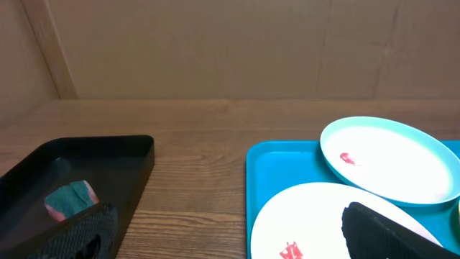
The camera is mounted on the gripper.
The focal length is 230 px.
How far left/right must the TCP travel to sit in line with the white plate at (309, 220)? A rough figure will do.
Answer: 95 millimetres right
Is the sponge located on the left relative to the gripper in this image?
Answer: Yes
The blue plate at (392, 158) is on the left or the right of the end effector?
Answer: Right
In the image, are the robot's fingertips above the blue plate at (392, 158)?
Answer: No
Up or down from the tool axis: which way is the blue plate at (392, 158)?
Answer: Down
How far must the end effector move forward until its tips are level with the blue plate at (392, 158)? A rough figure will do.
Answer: Around 236 millimetres
